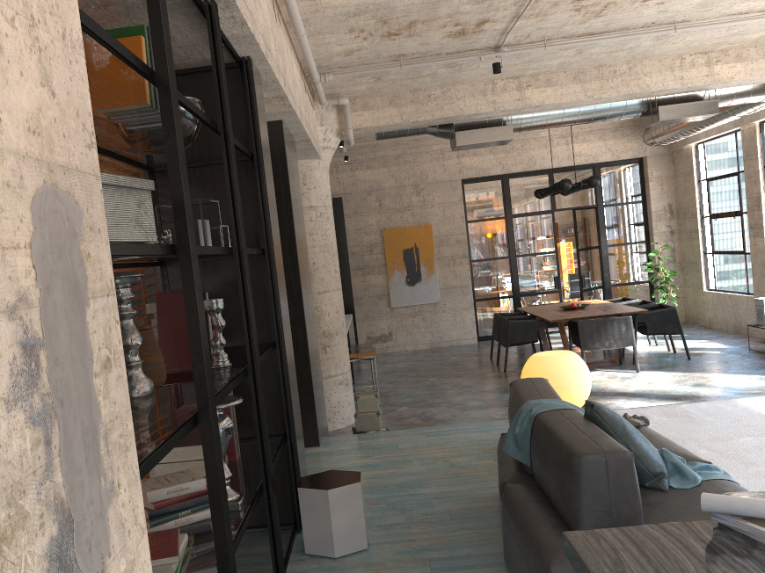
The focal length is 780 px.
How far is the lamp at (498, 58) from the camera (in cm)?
715.9
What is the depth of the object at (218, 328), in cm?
345.2
